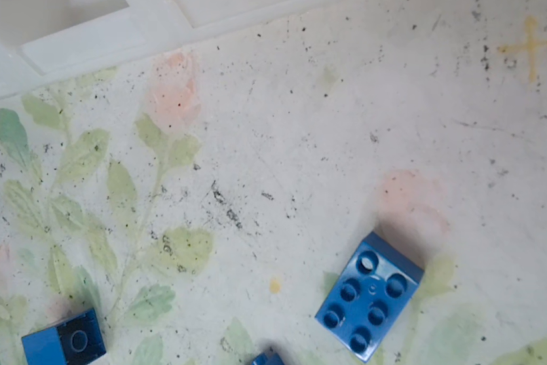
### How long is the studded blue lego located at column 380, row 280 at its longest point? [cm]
Best guess, 5.0 centimeters.

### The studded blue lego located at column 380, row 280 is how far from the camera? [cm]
That's 20.9 centimeters.

